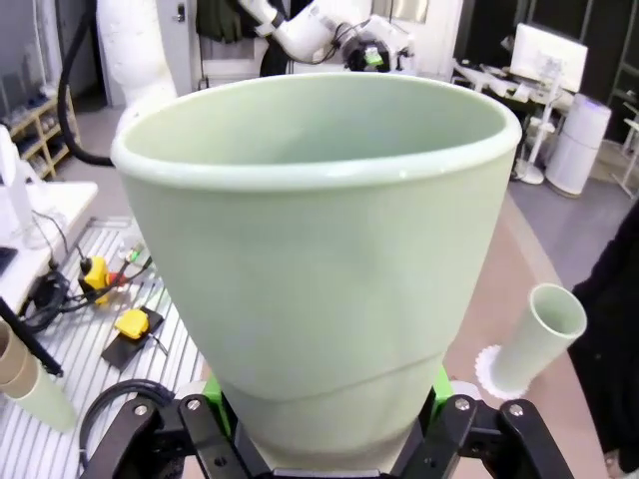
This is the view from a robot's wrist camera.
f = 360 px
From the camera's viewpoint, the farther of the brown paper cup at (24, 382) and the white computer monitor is the white computer monitor.
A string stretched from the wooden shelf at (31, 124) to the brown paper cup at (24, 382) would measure 2.879 m.
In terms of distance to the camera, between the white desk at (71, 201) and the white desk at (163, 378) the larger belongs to the white desk at (71, 201).
